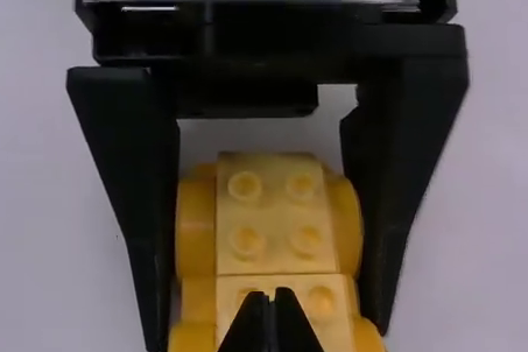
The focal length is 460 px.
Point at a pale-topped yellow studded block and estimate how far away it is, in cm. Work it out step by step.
Position in the image: (273, 218)
Edge pixels: (217, 215), (330, 211)
Size in pixels = √((330 - 217)² + (215 - 211)²) = 113 px
Real size ≈ 3.2 cm
Depth = focal length × real size / size in pixels = 460 × 3.2 / 113 = 13.0 cm
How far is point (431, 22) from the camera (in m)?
0.129
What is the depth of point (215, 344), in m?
0.113
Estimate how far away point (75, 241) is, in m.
0.157
